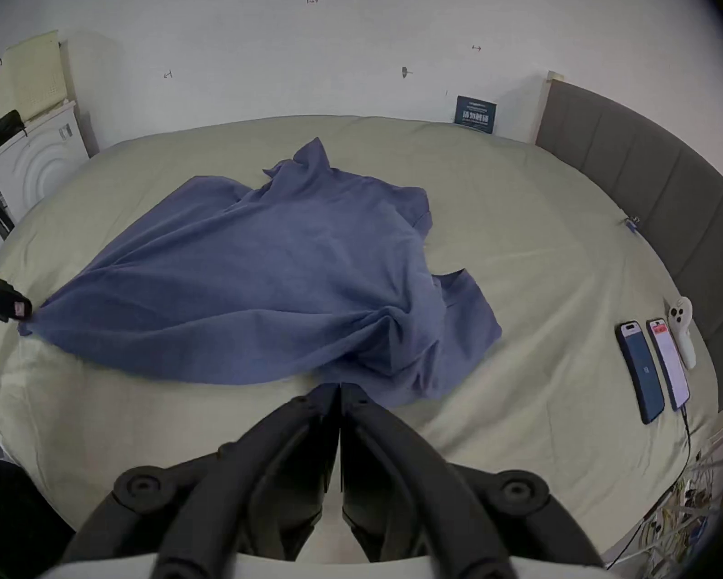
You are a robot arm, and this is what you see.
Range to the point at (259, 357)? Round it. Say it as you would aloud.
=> nineteen centimetres
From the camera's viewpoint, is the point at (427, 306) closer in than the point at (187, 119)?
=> yes
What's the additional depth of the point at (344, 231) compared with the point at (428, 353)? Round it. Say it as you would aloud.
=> nine centimetres
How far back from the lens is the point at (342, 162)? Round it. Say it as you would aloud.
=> forty-six centimetres
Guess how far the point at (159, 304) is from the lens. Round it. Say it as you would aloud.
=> twenty-one centimetres
